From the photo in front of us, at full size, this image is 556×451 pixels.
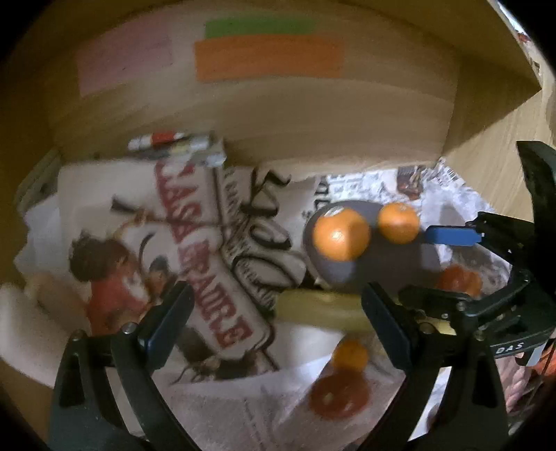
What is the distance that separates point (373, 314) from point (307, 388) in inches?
4.63

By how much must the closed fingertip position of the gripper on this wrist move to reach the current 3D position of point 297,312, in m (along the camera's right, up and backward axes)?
(0.018, -0.046, -0.051)

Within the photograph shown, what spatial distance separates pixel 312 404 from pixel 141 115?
0.368 meters

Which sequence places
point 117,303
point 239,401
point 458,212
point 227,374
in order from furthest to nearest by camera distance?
point 458,212 → point 117,303 → point 227,374 → point 239,401

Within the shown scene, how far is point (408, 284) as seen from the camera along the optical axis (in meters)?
0.219

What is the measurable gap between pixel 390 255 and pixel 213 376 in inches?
9.92

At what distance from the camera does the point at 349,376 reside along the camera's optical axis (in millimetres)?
127

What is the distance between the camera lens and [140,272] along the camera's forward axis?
0.644 feet

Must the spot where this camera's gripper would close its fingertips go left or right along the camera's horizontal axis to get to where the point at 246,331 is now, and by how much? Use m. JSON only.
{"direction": "left", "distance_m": 0.031}

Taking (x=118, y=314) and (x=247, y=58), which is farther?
(x=247, y=58)

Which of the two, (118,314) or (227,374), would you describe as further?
(118,314)

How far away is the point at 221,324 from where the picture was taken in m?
0.197

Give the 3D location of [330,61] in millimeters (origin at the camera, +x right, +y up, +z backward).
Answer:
(76, 231, -232)

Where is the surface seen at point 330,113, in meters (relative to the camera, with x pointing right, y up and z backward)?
(0.081, 0.170, -0.291)

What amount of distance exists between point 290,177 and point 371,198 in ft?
0.617

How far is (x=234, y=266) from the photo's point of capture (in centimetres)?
25.3

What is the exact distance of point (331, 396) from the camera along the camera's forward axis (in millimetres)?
115

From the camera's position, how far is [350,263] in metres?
0.248

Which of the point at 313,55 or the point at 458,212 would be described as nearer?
the point at 313,55

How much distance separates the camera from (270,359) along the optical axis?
171 mm

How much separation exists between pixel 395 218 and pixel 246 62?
0.280m

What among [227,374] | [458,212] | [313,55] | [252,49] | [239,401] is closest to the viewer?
[239,401]

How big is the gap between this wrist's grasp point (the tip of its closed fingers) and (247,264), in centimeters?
13.0

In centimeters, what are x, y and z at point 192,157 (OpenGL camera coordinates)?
(-8.7, 6.8, -19.8)

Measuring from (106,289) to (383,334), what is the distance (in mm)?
257

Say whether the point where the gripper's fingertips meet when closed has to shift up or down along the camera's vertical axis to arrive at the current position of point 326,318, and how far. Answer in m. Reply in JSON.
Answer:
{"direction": "down", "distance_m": 0.048}

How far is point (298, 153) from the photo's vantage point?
0.325 m
